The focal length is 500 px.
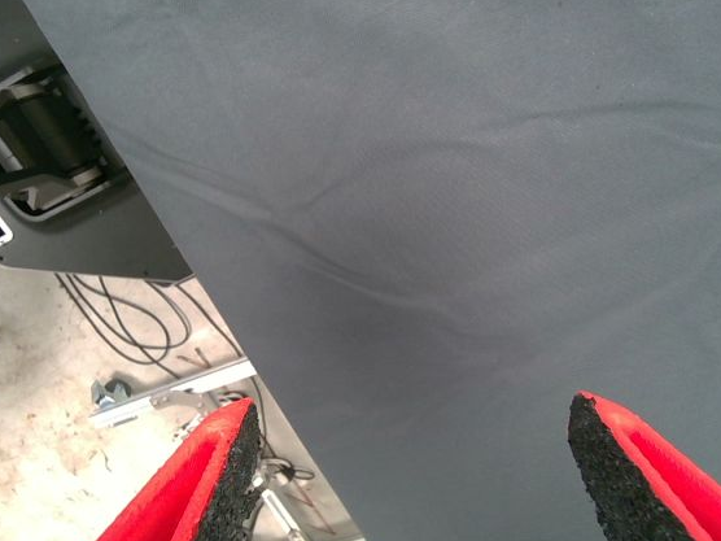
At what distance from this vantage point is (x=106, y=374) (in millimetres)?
1507

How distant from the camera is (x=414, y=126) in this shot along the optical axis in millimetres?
260

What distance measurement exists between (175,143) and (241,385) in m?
1.31

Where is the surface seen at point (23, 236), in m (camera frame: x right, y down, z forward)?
(-0.623, -0.062, 0.927)

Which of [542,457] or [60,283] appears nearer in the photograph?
[542,457]

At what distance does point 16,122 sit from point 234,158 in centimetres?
67.6

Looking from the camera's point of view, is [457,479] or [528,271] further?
[457,479]

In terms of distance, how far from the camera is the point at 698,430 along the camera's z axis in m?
0.33

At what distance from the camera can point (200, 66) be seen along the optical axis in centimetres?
25.3

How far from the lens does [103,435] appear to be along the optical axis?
1608mm

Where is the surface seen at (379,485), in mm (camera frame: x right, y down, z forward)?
(14, 160, 364)

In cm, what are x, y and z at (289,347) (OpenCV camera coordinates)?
(-4.5, 4.9, 31.8)

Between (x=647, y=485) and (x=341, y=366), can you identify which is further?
(x=341, y=366)

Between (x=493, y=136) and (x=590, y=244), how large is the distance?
85mm

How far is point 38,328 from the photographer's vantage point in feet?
4.75

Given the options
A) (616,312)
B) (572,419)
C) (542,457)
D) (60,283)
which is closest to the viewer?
(572,419)

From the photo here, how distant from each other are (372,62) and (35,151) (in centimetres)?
73.6

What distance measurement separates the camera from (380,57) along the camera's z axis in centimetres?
24.8

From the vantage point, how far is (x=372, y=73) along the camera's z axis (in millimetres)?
251

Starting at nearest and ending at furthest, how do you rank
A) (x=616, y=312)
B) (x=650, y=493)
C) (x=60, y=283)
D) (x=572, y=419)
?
(x=650, y=493)
(x=572, y=419)
(x=616, y=312)
(x=60, y=283)

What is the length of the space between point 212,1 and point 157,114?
62 millimetres

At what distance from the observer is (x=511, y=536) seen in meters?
0.38

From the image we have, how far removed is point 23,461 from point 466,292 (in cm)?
193.9
